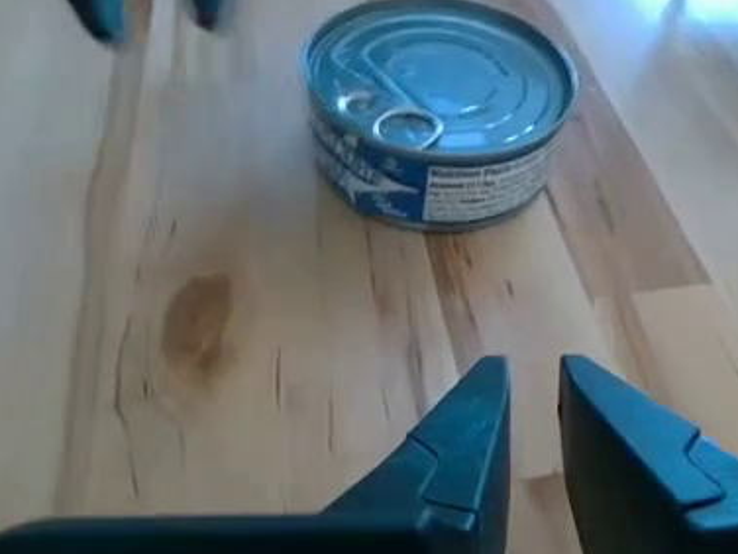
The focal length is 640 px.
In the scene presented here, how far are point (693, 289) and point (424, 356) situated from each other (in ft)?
0.290

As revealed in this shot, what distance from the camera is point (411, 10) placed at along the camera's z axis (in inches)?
8.40

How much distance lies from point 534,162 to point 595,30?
131mm

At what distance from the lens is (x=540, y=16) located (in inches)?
11.15

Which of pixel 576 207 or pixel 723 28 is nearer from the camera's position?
pixel 576 207

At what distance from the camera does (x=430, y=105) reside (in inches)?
7.27

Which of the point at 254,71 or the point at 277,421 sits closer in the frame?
the point at 277,421

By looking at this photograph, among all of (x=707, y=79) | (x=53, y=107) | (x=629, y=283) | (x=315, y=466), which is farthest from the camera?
(x=707, y=79)

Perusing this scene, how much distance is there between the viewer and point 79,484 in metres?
0.154

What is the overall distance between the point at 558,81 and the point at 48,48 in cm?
18.7

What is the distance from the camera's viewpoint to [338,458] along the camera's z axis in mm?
156

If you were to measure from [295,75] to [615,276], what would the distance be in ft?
0.467

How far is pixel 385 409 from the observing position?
164 mm

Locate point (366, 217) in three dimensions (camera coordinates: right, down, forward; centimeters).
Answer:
(0.0, -1.9, 20.5)

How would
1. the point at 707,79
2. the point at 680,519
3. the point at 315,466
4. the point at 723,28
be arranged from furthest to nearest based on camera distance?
1. the point at 723,28
2. the point at 707,79
3. the point at 315,466
4. the point at 680,519

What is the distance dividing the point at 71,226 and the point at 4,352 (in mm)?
42

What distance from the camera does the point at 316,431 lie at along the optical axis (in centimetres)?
16.0

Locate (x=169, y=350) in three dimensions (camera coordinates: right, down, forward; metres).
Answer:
(-0.050, 0.019, 0.175)

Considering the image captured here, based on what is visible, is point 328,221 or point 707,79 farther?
point 707,79

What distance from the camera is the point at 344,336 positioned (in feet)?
0.582

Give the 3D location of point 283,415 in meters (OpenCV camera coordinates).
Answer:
(-0.020, 0.034, 0.163)

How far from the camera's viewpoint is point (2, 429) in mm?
163

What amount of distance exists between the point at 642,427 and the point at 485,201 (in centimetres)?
12.4
